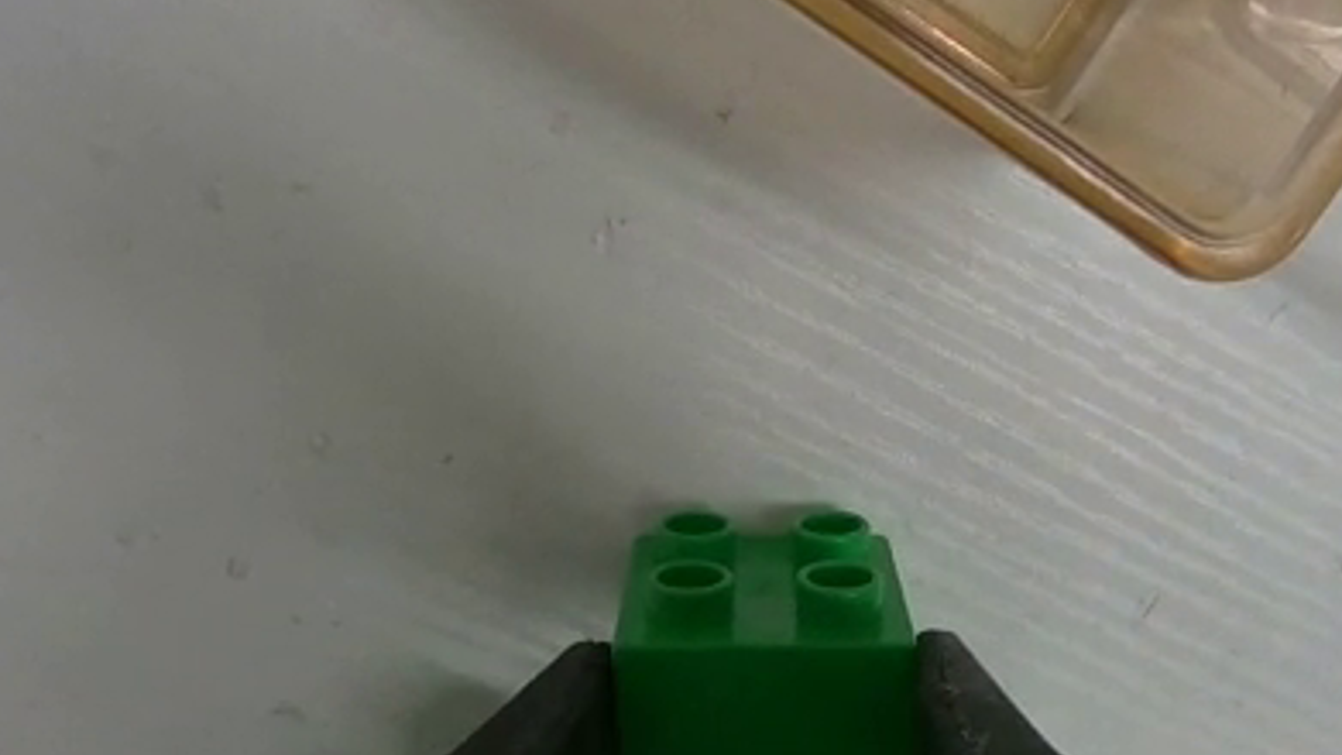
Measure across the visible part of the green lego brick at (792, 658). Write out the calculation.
True size: about 3.0 cm
Opposite edges: (616, 658), (911, 658)
Apparent size = 911 - 616 = 295 px
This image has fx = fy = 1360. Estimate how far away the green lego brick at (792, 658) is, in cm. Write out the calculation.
Distance from the camera = focal length * true size / apparent size = 1360 * 3.0 / 295 = 13.8 cm
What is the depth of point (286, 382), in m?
0.16
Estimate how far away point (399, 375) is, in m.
0.16
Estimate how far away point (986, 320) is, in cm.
16.1
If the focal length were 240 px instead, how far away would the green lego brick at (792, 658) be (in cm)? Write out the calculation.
Distance from the camera = focal length * true size / apparent size = 240 * 3.0 / 295 = 2.4 cm
